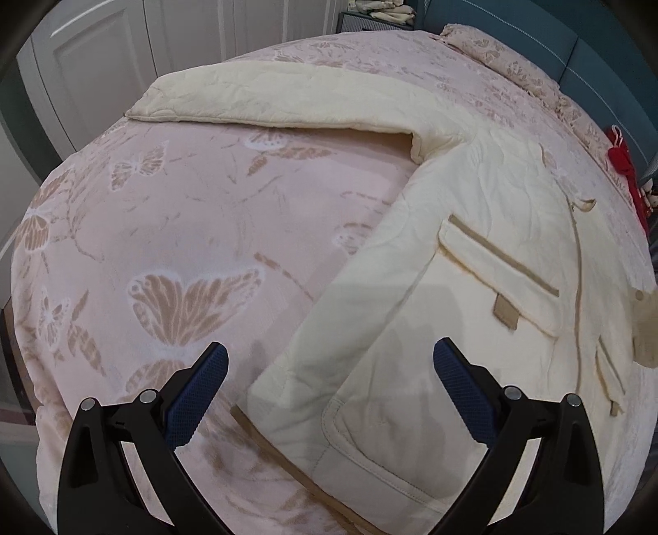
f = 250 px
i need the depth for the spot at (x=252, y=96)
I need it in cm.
I'd say 24 centimetres.
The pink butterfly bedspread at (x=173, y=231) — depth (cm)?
Around 17 centimetres.
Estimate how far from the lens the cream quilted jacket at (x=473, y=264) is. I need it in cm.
16 centimetres or so.
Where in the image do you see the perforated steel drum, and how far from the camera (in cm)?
I don't see any perforated steel drum in this image.
